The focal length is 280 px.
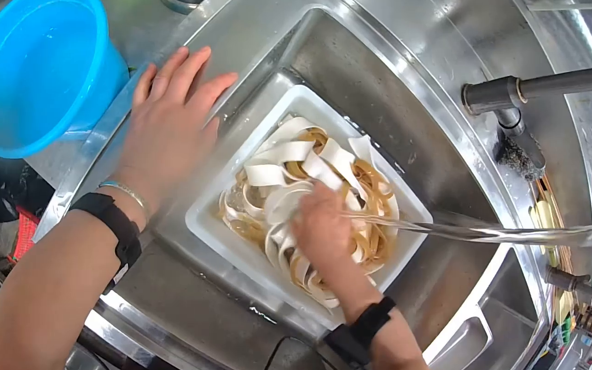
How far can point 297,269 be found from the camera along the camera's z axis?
1.761 ft

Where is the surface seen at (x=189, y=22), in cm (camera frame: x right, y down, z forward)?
(-11.7, -19.3, 27.7)

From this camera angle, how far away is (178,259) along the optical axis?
1.712 feet

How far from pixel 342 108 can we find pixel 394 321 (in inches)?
17.23

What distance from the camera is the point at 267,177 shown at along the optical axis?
50.0 cm

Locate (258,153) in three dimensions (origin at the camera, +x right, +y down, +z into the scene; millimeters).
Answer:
(-70, -60, 533)

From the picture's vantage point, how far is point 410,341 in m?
0.334

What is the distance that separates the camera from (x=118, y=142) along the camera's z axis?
272 millimetres

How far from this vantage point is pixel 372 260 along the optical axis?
586 mm

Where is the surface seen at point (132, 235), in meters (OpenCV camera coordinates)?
(-0.138, 0.044, 0.210)

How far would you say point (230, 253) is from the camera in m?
0.483

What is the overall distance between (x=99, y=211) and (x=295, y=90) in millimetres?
380

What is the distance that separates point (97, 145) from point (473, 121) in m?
0.509

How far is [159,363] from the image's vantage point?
0.938ft

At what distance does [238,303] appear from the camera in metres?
0.552
